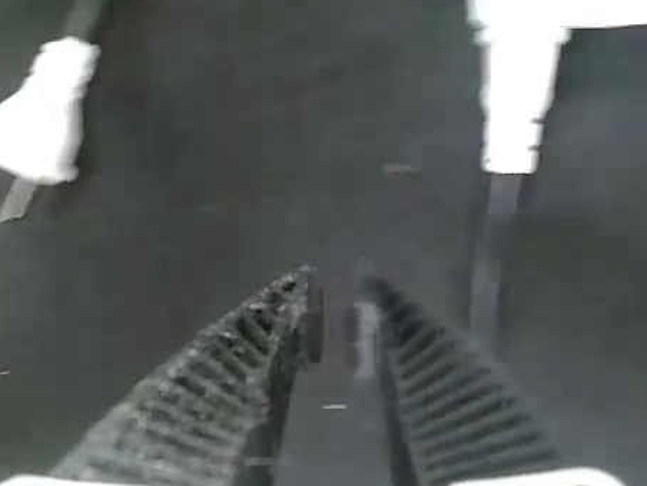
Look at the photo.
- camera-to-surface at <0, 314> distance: 20 centimeters.
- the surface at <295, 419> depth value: 20 centimeters.
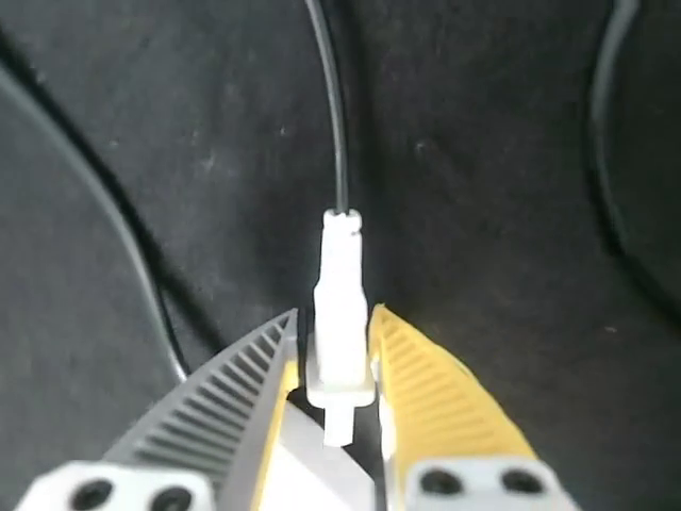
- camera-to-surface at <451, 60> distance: 10 centimeters.
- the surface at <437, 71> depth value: 10 centimeters.
